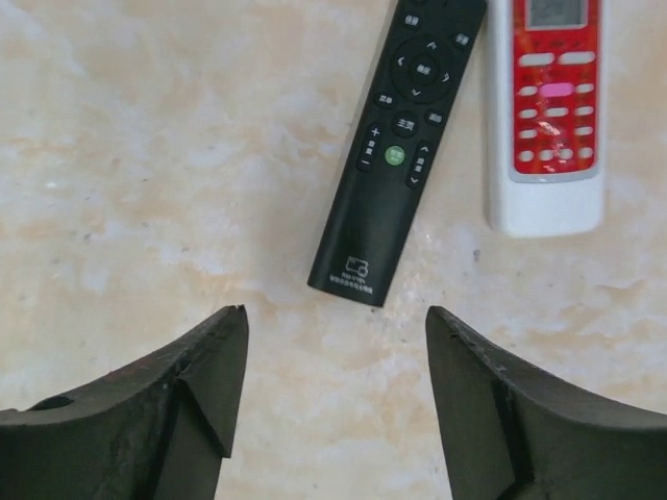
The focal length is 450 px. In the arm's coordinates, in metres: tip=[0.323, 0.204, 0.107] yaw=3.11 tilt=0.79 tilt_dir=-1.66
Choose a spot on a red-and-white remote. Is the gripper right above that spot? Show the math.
Red-and-white remote: pixel (546, 85)
Where the gripper would land: (328, 285)
Error right in the picture ~ 0.099 m
Error up in the picture ~ 0.093 m
Picture right, in the arm's axes = (cos(yaw), sin(yaw)) = (cos(3.11), sin(3.11)) = (-1.000, 0.032)
Picture up, in the arm's axes = (-sin(yaw), cos(yaw)) = (-0.032, -1.000)
Move = error right * picture right + error up * picture up = 0.099 * (-1.000, 0.032) + 0.093 * (-0.032, -1.000) = (-0.102, -0.090) m
Goal = tip + move = (0.323, 0.204) + (-0.102, -0.090) = (0.221, 0.114) m
Distance to move = sqrt((-0.102)**2 + (-0.090)**2) = 0.136 m
Lined up (within 0.02 m)? 0.136 >= 0.02, so no
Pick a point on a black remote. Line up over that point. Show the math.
Black remote: pixel (436, 25)
Where the gripper would land: (328, 285)
Error right in the picture ~ 0.047 m
Error up in the picture ~ 0.119 m
Picture right, in the arm's axes = (cos(yaw), sin(yaw)) = (cos(3.11), sin(3.11)) = (-1.000, 0.032)
Picture up, in the arm's axes = (-sin(yaw), cos(yaw)) = (-0.032, -1.000)
Move = error right * picture right + error up * picture up = 0.047 * (-1.000, 0.032) + 0.119 * (-0.032, -1.000) = (-0.051, -0.117) m
Goal = tip + move = (0.323, 0.204) + (-0.051, -0.117) = (0.272, 0.087) m
Distance to move = sqrt((-0.051)**2 + (-0.117)**2) = 0.128 m
Lined up before moving (within 0.02 m)? 0.128 >= 0.02, so no
